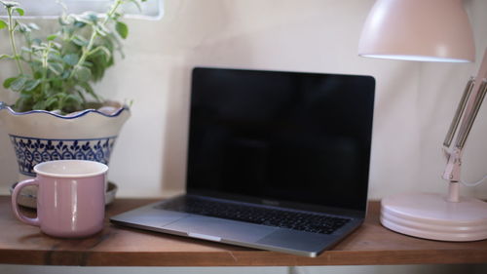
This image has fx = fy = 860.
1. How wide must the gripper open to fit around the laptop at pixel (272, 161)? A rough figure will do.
approx. 0.3 m
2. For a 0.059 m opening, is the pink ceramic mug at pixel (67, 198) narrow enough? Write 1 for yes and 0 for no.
0
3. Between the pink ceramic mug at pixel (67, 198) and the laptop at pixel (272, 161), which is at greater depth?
the laptop
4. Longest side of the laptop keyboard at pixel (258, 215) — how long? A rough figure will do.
approx. 0.3 m
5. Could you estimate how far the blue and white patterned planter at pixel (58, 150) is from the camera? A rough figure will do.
approx. 1.3 m
